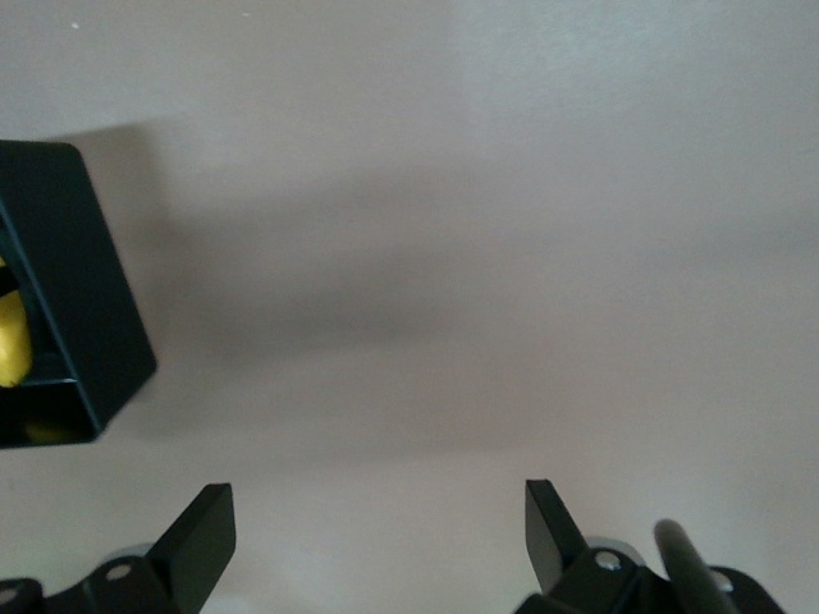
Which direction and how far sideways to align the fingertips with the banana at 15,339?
For the banana at 15,339: 12.9 inches to the left.

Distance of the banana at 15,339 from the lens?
Roughly 16.6 inches from the viewpoint.

